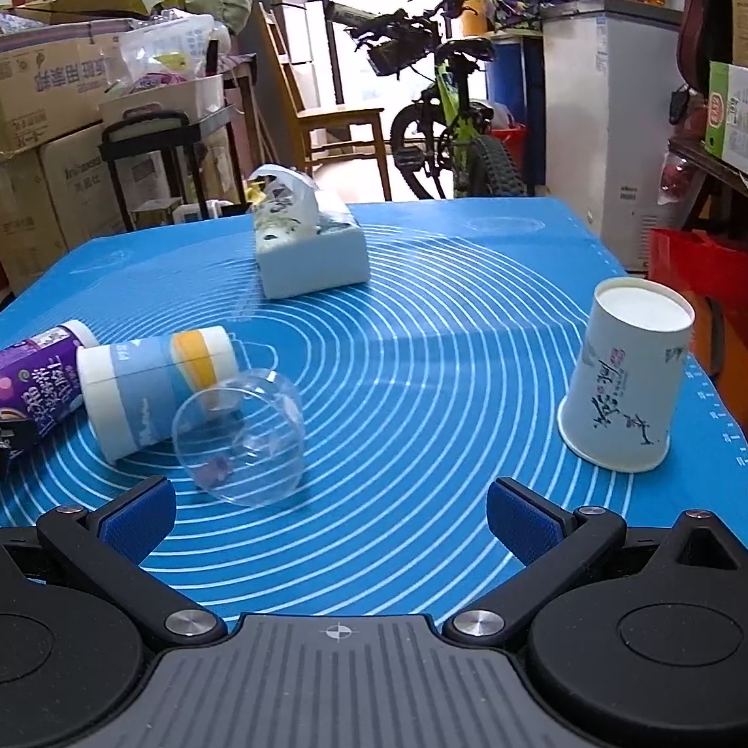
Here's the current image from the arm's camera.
How much jaw opening does the tissue box seen at (x=308, y=243) require (centimeters)? -> Around 8.4 cm.
Which has more distance from the camera: the white paper cup seen at (x=628, y=381) or the purple cup seen at (x=12, y=381)? -> The purple cup.
